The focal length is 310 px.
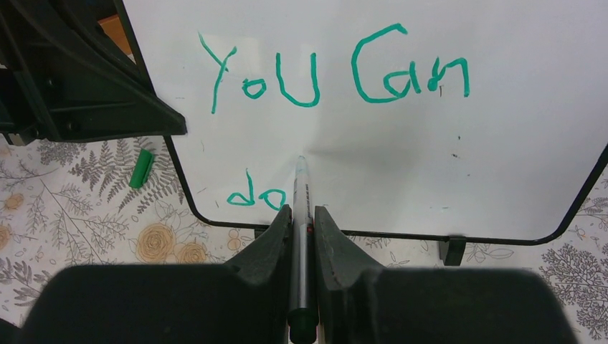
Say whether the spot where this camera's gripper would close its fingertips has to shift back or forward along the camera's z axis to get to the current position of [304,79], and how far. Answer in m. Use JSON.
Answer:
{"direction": "forward", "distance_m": 0.044}

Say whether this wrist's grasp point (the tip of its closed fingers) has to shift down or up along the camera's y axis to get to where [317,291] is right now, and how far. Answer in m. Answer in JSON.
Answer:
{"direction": "down", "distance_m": 0.017}

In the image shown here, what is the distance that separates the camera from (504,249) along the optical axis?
0.889ft

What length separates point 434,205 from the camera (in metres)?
0.24

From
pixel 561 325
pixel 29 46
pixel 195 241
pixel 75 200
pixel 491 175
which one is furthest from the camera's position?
pixel 75 200

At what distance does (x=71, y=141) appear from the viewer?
8.31 inches

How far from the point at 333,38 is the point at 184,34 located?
0.09 meters

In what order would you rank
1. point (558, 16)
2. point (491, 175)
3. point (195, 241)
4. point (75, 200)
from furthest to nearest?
point (75, 200) → point (195, 241) → point (491, 175) → point (558, 16)

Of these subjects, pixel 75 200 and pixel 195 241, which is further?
pixel 75 200

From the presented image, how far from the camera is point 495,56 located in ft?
0.56

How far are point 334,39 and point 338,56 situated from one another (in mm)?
10

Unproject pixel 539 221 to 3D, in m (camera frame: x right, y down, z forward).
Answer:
(0.176, 0.034, 0.233)

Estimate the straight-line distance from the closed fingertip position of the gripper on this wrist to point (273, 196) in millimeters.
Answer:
111

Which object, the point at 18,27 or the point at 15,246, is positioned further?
the point at 15,246

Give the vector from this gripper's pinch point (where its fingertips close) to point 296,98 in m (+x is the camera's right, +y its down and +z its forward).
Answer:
(-0.006, -0.069, 0.053)

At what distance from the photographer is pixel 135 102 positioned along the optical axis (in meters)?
0.21

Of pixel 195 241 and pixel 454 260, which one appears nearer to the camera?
pixel 454 260

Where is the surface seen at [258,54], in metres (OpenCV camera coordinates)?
(-0.029, -0.073, 0.187)

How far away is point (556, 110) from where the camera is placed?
0.19 metres

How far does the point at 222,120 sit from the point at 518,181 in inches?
8.42

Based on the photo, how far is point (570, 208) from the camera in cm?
22.6

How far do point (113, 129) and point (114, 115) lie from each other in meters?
0.01

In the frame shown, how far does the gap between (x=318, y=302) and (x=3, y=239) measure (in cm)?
39.4

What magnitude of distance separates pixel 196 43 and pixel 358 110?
10.8 cm

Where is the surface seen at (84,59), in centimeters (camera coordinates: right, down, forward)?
(-13.5, -7.1, 18.7)

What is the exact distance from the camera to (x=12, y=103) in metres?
0.19

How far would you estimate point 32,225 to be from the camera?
322mm
